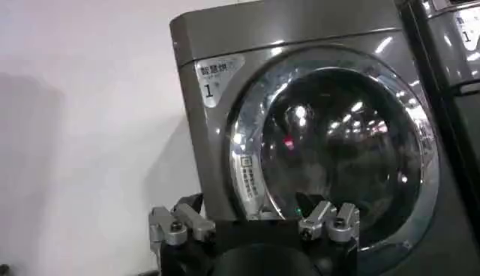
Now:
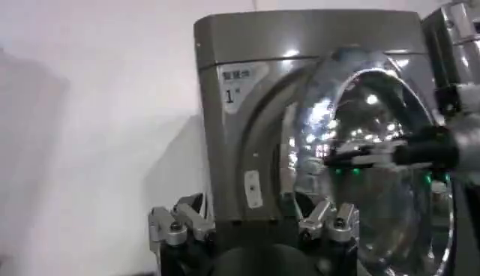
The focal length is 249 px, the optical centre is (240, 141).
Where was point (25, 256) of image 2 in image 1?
[37, 264]
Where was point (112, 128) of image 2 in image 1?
[108, 134]
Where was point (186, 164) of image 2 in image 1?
[184, 162]
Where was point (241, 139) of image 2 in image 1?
[225, 131]
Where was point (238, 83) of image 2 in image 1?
[217, 77]
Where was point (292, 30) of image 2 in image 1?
[266, 19]
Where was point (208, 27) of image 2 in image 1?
[184, 25]
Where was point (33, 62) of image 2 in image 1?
[24, 76]
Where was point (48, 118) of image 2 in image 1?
[44, 129]
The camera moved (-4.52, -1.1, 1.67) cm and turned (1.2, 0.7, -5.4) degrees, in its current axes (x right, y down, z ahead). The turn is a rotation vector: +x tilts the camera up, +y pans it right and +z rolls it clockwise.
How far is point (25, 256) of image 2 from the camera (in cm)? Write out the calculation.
Match in image 1: (37, 264)
Lens distortion: small
Without the rotation = (37, 264) rotated by (-1.2, -0.7, 5.4) degrees = (19, 252)
Shift in x = 19 − 25 = -6 px, too small to triangulate
Depth by eye ≈ 113.5 cm
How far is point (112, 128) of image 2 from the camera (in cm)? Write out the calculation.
Match in image 1: (108, 134)
Lens distortion: small
Without the rotation = (108, 134) rotated by (-1.2, -0.7, 5.4) degrees = (105, 127)
Shift in x = 105 − 112 = -7 px, too small to triangulate
Depth by eye ≈ 132.0 cm
